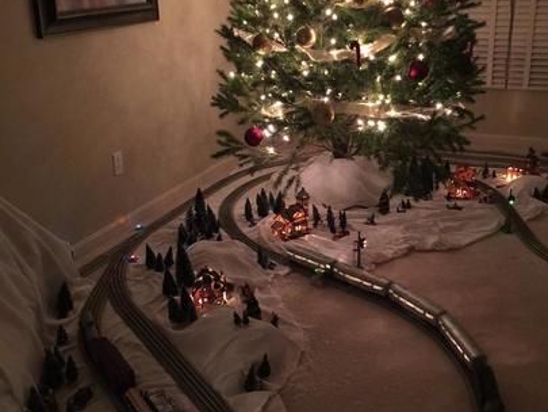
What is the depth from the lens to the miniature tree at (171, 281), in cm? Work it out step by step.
Edge pixels: (165, 268), (174, 296)
Physical size across the view ≈ 13.0 cm
Size in the image = √((174 − 165)² + (296 − 268)²) = 29 px
Focal length ≈ 670 px
Depth = focal length × physical size / size in the image = 670 × 13.0 / 29 = 300.3 cm
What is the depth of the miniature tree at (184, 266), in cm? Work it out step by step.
Edge pixels: (179, 243), (187, 288)
Physical size across the view ≈ 20.2 cm
Size in the image = √((187 − 179)² + (288 − 243)²) = 46 px
Depth = focal length × physical size / size in the image = 670 × 20.2 / 46 = 294.2 cm
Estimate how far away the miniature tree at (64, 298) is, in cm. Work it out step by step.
Edge pixels: (64, 282), (65, 319)
Physical size across the view ≈ 15.6 cm
Size in the image = √((65 − 64)² + (319 − 282)²) = 37 px
Depth = focal length × physical size / size in the image = 670 × 15.6 / 37 = 282.5 cm
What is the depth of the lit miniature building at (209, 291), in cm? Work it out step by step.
Edge pixels: (204, 267), (204, 308)
Physical size across the view ≈ 17.9 cm
Size in the image = 308 − 267 = 41 px
Depth = focal length × physical size / size in the image = 670 × 17.9 / 41 = 292.5 cm
